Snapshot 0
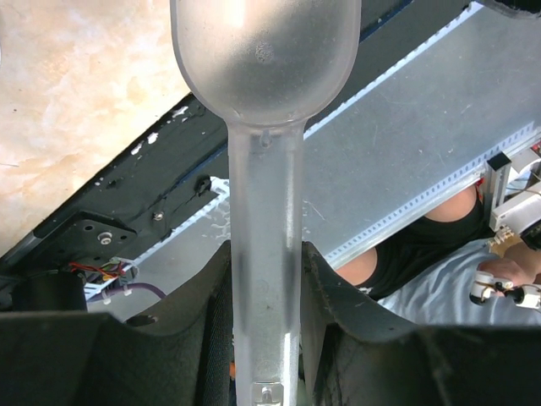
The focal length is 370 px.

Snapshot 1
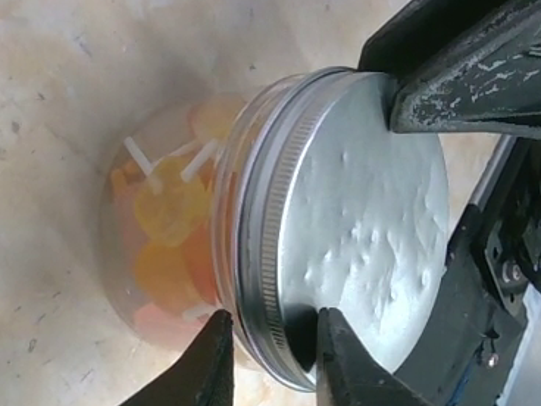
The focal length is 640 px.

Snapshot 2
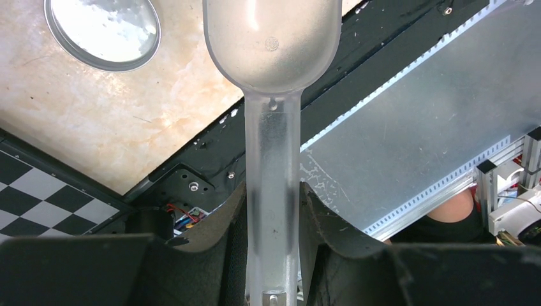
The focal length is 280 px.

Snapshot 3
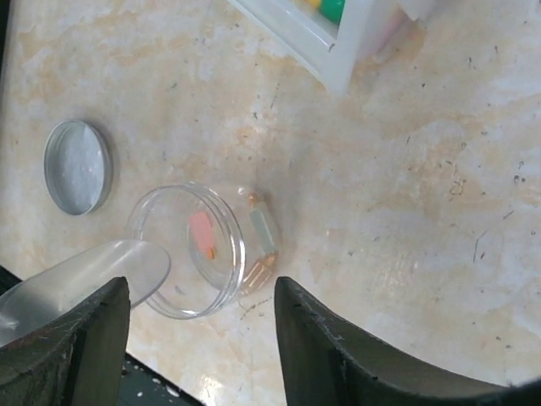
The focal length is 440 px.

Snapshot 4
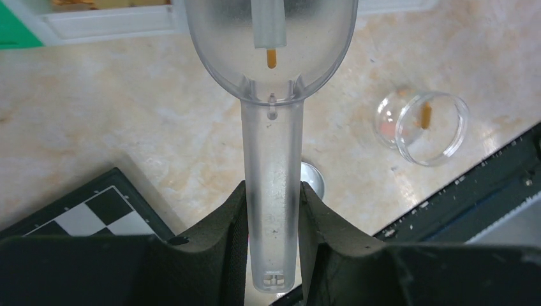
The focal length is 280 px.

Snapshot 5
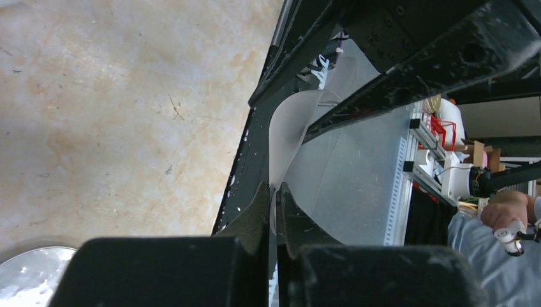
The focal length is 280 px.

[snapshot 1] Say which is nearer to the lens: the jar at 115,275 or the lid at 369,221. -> The lid is closer to the camera.
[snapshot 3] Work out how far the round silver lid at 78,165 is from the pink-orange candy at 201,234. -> It's about 14.9cm.
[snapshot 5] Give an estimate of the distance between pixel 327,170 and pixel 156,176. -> Straight line: 30.2cm.
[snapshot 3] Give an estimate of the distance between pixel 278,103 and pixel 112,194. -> They're about 17.1cm apart.
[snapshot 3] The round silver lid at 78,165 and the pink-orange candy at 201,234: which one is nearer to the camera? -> The pink-orange candy, I think.
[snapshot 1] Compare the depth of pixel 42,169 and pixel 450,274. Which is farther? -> Pixel 450,274, it's more distant.
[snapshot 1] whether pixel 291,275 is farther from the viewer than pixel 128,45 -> No
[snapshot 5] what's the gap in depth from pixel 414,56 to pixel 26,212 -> Estimated 11.1cm.
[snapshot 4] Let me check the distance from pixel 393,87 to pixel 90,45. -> About 32.9cm apart.
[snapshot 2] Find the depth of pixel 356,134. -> Maybe 43.4cm.
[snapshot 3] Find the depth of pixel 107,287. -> Close to 12.3cm.
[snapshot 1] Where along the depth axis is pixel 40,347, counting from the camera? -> Somewhere near 16.7cm.
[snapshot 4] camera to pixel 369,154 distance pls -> I'd say 35.9cm.
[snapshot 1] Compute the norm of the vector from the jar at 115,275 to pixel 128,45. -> Estimated: 6.6cm.
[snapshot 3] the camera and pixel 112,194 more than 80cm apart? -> No
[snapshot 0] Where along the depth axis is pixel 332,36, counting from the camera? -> It's 9.3cm away.
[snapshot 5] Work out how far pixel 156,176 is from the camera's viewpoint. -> The depth is 29.3cm.
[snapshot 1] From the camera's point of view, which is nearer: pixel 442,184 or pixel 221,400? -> pixel 221,400
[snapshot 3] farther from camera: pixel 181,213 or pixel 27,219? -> It would be pixel 27,219.
